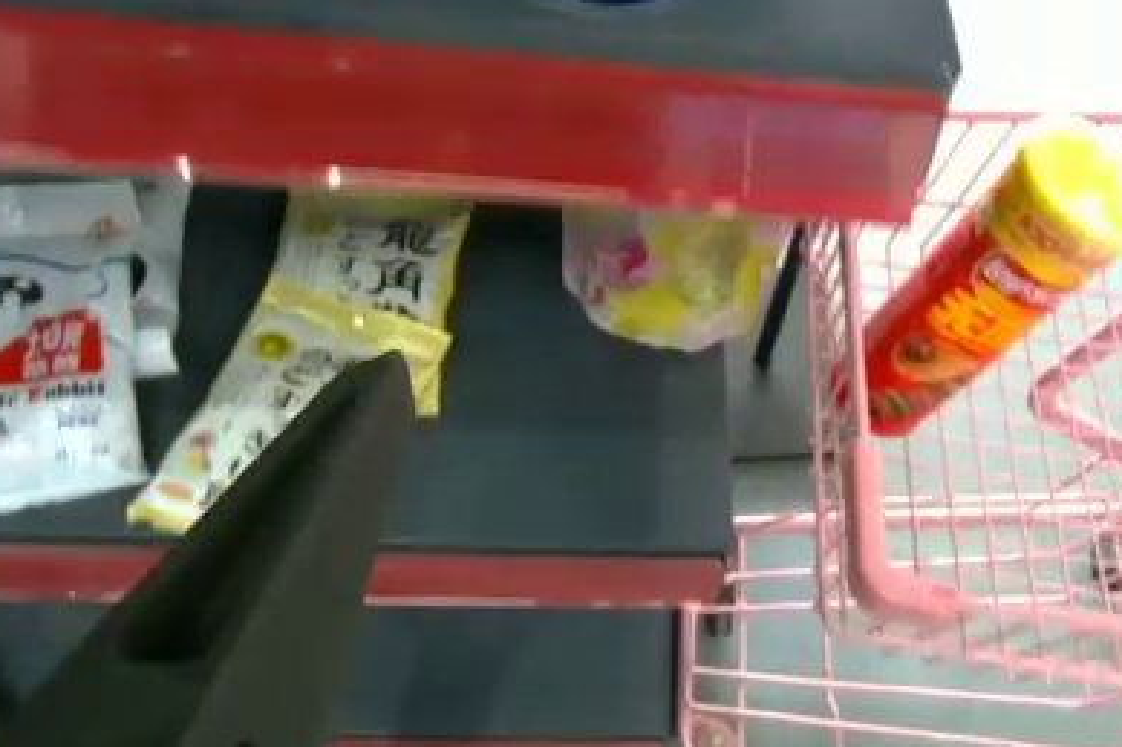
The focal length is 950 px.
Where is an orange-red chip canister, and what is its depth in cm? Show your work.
Pixel: (990, 281)
Opposite edges: (952, 231), (1031, 327)
Apparent size = sqrt((1031 - 952)^2 + (327 - 231)^2) = 124 px
True size ≈ 6.1 cm
Depth = focal length * true size / apparent size = 950 * 6.1 / 124 = 46.7 cm
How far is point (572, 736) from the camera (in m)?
0.950
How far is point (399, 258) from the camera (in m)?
0.679
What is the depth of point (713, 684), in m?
1.015
